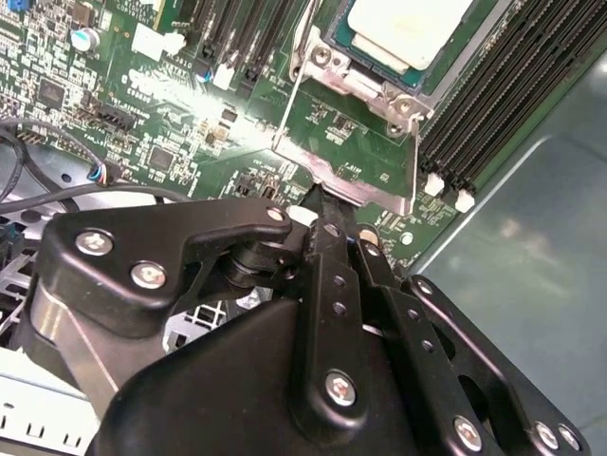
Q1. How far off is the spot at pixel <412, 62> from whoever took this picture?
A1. roughly 6.6 inches

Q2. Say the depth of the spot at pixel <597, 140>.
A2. roughly 6.2 inches

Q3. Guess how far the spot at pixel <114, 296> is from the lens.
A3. roughly 2.5 inches

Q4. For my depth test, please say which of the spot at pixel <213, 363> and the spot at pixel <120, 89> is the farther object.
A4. the spot at pixel <120, 89>

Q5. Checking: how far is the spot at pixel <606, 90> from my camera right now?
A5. roughly 6.5 inches

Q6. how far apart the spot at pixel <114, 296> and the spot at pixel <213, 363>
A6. roughly 0.8 inches

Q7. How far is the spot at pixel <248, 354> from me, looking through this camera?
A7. roughly 2.7 inches

